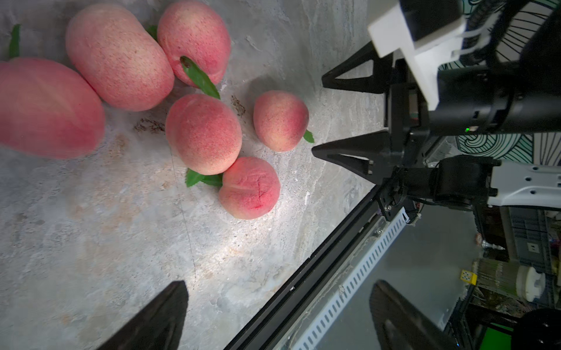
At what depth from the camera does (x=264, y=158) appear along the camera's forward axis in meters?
0.298

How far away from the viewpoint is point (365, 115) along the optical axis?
402 mm

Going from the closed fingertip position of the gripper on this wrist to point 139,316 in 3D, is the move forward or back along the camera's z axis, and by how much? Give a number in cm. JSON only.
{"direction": "back", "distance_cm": 2.4}

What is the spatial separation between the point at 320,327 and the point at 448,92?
37.2cm

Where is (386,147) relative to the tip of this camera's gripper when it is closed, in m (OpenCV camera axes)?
(0.101, -0.077, 0.085)

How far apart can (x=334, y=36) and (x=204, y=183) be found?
337mm

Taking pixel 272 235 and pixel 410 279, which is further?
pixel 410 279

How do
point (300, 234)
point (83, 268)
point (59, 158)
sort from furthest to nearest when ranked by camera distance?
point (300, 234) → point (83, 268) → point (59, 158)

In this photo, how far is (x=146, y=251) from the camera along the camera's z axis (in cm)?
23.4

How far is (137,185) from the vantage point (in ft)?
0.754

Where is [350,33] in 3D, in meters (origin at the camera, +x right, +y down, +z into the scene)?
(0.143, -0.261, 0.377)

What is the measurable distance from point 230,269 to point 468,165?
0.432m

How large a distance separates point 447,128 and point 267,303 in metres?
0.312

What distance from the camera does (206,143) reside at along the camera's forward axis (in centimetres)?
19.0

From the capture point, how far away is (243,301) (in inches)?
11.29

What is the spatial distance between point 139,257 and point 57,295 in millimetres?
75

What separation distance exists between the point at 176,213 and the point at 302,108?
20.4 centimetres

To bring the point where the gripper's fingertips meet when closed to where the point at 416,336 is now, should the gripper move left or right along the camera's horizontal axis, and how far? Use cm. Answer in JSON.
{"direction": "right", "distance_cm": 4.5}

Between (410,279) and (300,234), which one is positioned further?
(410,279)

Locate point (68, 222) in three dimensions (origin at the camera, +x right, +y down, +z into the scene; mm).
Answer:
(-217, 43, 204)

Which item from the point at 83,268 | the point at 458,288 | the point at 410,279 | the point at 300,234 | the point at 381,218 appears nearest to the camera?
the point at 83,268

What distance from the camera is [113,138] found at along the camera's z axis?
0.219 meters

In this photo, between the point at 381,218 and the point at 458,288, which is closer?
the point at 381,218

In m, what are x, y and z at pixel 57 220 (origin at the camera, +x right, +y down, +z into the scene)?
(-0.224, 0.040, 0.200)

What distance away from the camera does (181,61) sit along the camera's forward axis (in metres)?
0.202

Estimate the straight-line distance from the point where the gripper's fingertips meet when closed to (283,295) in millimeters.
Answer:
252

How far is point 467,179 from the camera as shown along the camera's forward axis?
0.340 m
